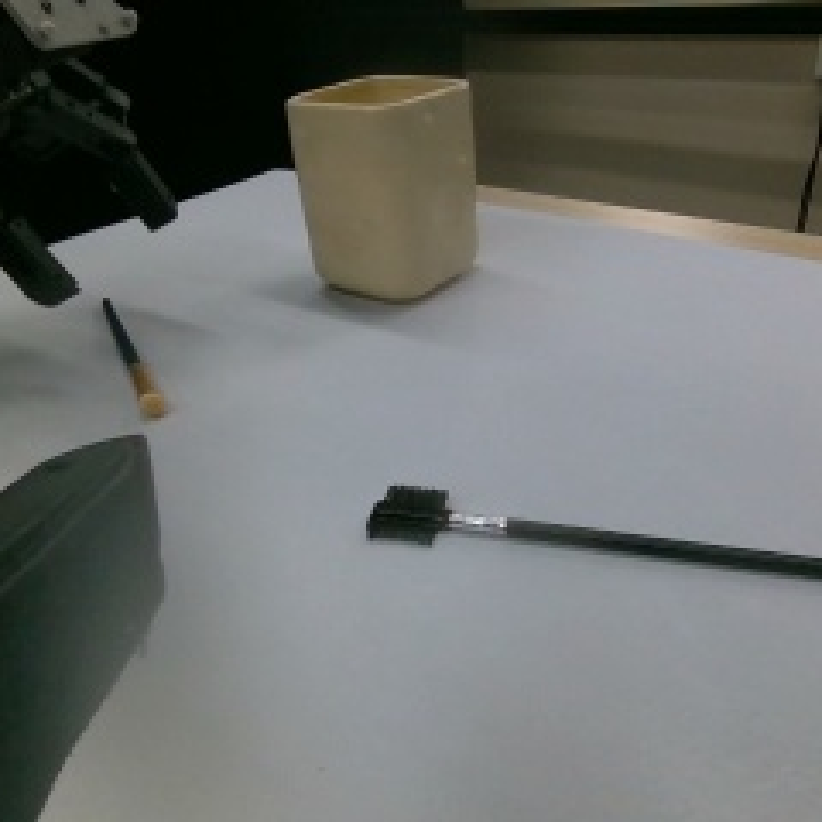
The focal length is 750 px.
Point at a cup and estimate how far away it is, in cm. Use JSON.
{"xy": [385, 152], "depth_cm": 37.9}
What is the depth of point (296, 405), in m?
0.343
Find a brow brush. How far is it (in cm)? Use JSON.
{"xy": [409, 518], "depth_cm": 26.5}
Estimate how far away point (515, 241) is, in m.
0.501
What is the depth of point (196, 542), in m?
0.268
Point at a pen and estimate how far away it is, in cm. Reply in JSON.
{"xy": [152, 402], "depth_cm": 34.2}
